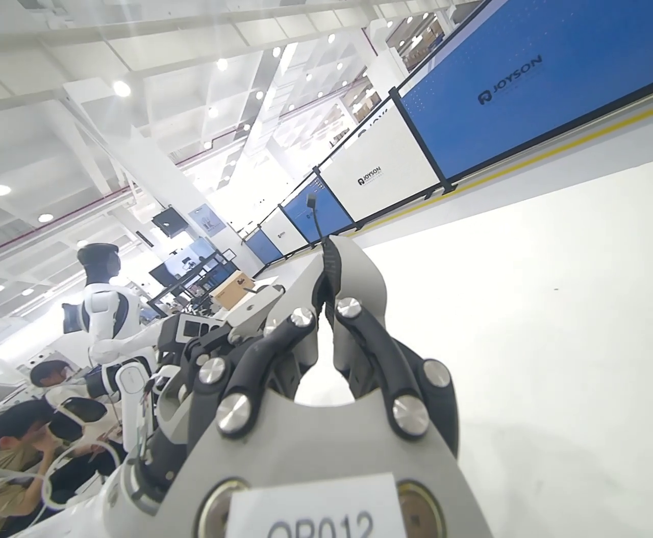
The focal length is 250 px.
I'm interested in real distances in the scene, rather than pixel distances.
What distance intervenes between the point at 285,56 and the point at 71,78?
14.116 ft

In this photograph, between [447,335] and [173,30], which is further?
[173,30]

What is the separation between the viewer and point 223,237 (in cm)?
448.7

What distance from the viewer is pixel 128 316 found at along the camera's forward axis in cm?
121.7

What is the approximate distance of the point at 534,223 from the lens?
1.094 ft

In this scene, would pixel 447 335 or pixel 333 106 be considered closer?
pixel 447 335

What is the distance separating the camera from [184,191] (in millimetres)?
4243

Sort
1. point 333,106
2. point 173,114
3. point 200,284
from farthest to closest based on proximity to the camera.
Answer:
point 333,106
point 173,114
point 200,284

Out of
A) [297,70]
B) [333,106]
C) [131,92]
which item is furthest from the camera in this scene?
[333,106]

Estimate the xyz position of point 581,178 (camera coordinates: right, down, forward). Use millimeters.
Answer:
(1333, -415, 1227)

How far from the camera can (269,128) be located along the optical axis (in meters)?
6.729

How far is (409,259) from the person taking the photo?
483 millimetres

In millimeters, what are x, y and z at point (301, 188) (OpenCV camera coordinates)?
(-398, -950, 3241)

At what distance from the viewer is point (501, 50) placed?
59.58 inches

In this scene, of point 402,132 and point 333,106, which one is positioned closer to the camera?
point 402,132

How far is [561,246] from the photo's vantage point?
275 mm

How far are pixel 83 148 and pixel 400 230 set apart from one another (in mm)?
6200

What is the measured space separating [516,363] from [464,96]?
2.187 meters

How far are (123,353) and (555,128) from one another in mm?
2910

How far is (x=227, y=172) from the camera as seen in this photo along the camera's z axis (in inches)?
265.69

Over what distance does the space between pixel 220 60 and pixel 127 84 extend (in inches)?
70.29

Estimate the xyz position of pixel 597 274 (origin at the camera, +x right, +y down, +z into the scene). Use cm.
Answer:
(26.0, 1.8, 22.5)

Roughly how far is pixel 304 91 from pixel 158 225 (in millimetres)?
5601
